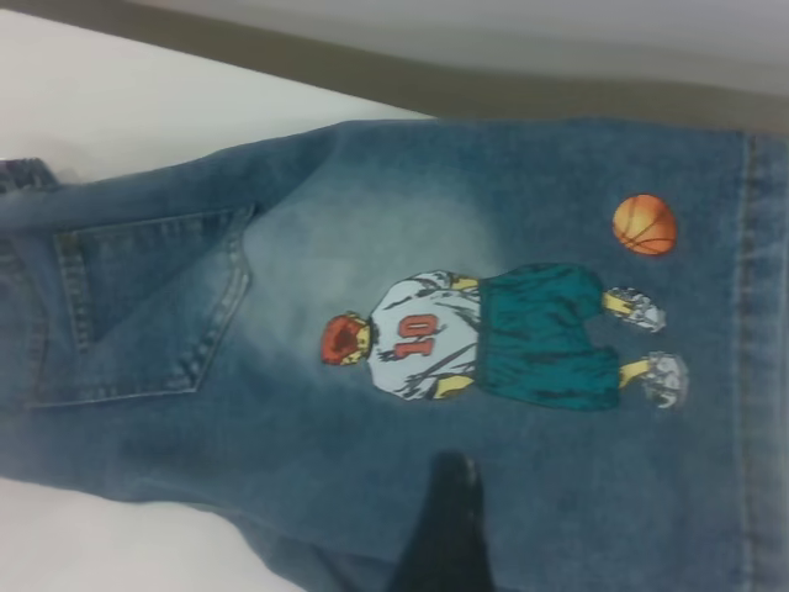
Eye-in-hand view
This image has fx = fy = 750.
* **the orange basketball at <645, 222> real width:** 26mm
* **measured distance the orange basketball at <645, 222> to the patch pocket at <154, 286>:** 249mm
* **the orange basketball at <645, 222> depth:** 317mm
